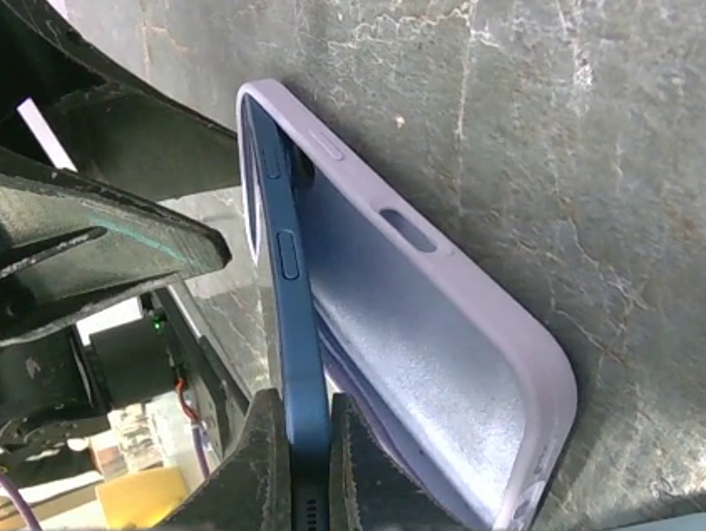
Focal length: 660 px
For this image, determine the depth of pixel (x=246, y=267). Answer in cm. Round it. 31 centimetres
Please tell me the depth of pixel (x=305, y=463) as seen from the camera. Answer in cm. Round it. 10 centimetres
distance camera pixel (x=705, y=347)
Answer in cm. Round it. 10 centimetres
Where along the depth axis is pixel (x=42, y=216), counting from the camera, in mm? 189 millimetres
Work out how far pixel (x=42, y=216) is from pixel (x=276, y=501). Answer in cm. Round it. 14 centimetres
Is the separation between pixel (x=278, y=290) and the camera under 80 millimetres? nope
